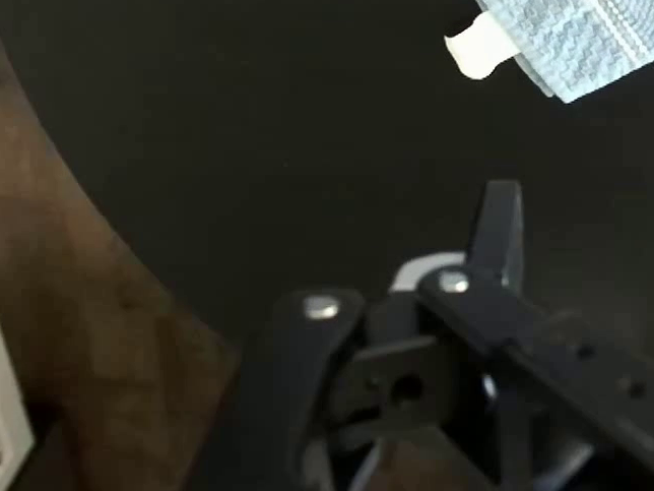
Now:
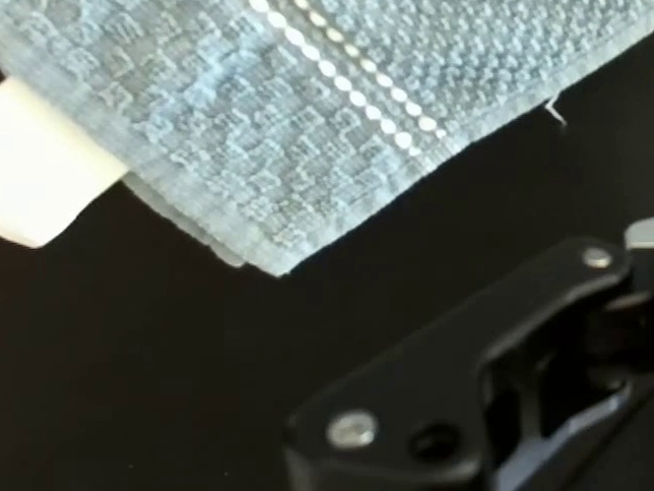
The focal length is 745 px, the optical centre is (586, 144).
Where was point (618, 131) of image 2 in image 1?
out of view
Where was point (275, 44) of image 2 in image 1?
[592, 12]
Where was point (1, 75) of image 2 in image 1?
[482, 11]
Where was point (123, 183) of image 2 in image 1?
[513, 57]
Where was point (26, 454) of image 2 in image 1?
[437, 165]
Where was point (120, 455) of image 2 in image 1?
[475, 171]
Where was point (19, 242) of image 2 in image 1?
[469, 76]
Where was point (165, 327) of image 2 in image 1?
[511, 118]
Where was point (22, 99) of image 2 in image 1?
[489, 21]
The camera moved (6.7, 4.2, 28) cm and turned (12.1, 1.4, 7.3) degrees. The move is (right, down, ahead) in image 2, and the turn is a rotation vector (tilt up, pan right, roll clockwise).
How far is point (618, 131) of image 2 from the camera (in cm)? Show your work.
In image 1: out of view, so can't triangulate
Estimated depth ≈ 21.5 cm
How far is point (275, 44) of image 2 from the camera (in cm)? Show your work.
In image 1: (592, 12)
Lens distortion: small
Without the rotation = (592, 12) rotated by (-12.1, -1.4, -7.3) degrees = (567, 172)
Shift in x = 567 − 275 = 292 px
Pixels from centre = 567 − 586 = -19 px
Depth = (focal length × move right − pixels from centre × move ahead) ÷ shift = (745 × 6.7 − (-19) × 28) ÷ 292 = (4991.5 − (-532)) ÷ 292 = 5523.5 ÷ 292 = 18.9 cm
